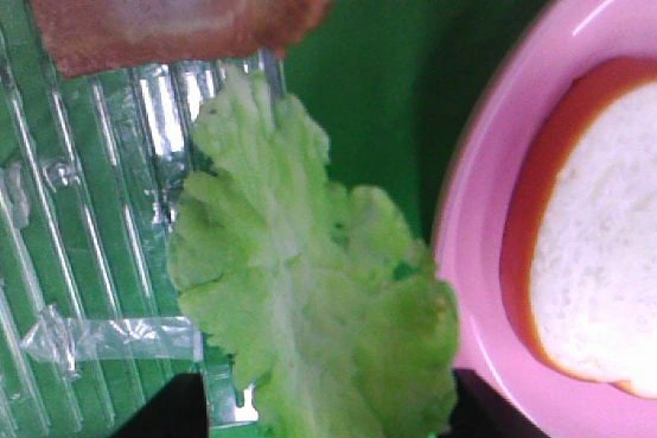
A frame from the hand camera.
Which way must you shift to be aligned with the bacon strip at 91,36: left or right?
My answer: left.
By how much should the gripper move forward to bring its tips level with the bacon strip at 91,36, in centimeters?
Roughly 6.2 cm.
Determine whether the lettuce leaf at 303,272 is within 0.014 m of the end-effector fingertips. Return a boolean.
false
